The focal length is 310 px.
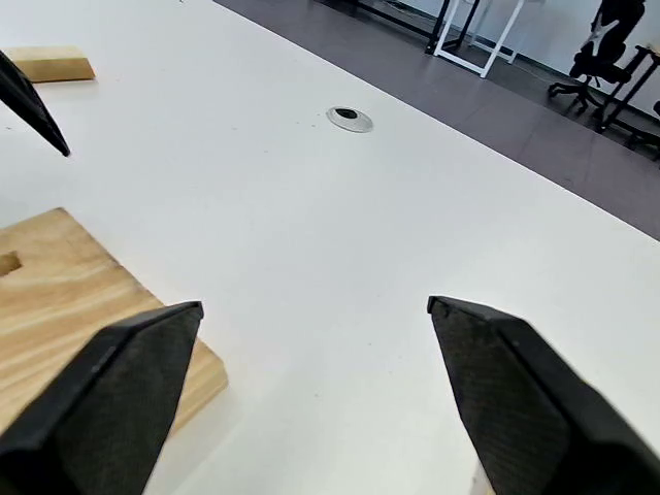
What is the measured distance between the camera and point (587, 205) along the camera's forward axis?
0.321 metres

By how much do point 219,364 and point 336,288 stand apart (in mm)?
89

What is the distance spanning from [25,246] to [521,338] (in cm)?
21.0

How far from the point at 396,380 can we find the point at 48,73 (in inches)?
15.66

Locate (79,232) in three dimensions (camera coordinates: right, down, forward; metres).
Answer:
(-0.129, -0.023, 0.165)

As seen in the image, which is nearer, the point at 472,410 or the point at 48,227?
the point at 472,410

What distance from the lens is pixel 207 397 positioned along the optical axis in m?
0.142

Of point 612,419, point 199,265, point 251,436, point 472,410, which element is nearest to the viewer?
point 612,419

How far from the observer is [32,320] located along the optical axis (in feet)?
0.440

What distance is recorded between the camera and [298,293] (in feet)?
0.635

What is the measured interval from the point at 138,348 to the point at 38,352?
99 millimetres

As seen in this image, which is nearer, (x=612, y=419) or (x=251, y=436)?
(x=612, y=419)

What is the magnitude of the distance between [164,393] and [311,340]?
0.340ft

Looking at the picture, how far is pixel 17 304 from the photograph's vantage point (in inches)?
5.38

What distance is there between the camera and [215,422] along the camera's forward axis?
14.0 cm

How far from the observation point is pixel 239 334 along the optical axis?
16.9 cm

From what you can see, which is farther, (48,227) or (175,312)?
(48,227)

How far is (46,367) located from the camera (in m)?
0.124

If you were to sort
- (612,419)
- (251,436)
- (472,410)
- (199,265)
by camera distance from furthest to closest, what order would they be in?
(199,265)
(251,436)
(472,410)
(612,419)

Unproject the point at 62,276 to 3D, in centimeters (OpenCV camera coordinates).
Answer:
(-12.4, 0.0, 14.8)

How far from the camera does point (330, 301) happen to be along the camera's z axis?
194 millimetres

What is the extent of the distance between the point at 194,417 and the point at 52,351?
0.064 m

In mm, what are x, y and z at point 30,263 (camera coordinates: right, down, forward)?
(-140, -6, 149)
